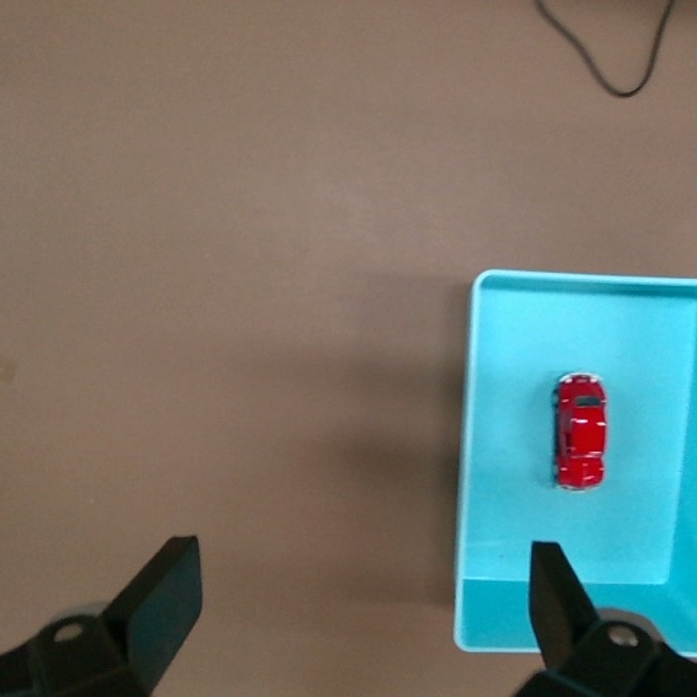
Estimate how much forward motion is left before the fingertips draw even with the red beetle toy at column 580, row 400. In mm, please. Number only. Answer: 350
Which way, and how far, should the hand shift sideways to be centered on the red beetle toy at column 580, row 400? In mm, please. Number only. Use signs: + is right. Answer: 173
